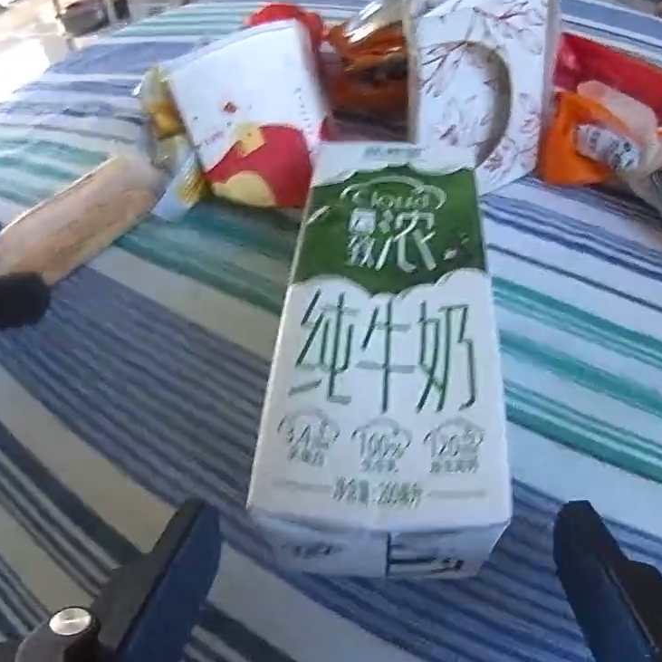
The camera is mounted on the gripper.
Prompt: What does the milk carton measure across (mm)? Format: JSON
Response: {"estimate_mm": 48}

